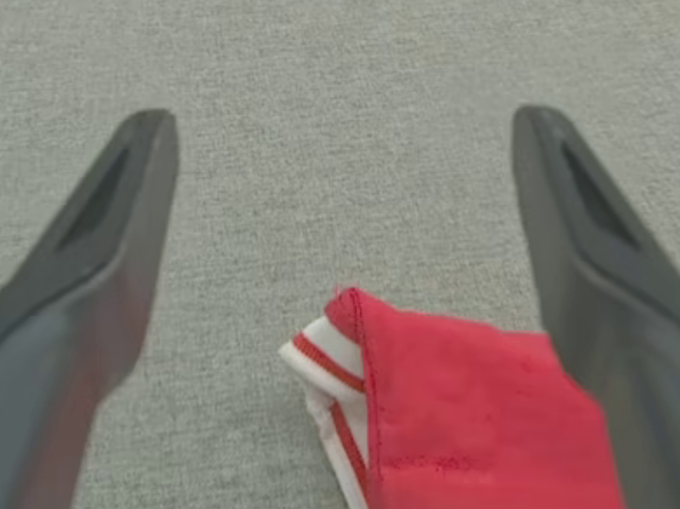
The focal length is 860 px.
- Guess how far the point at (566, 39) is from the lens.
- Roughly 0.341 m.
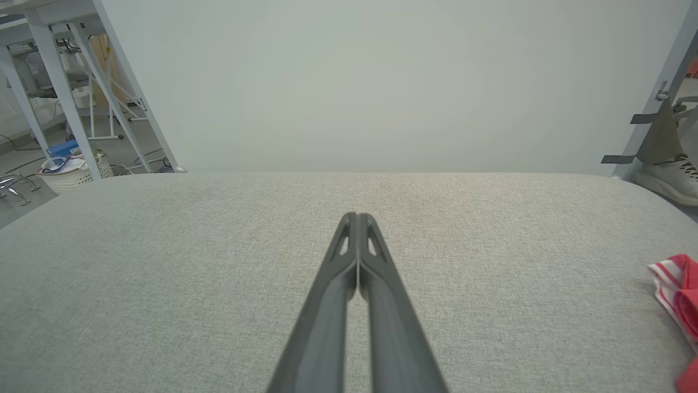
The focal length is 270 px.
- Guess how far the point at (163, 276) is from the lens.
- Roughly 0.286 m.
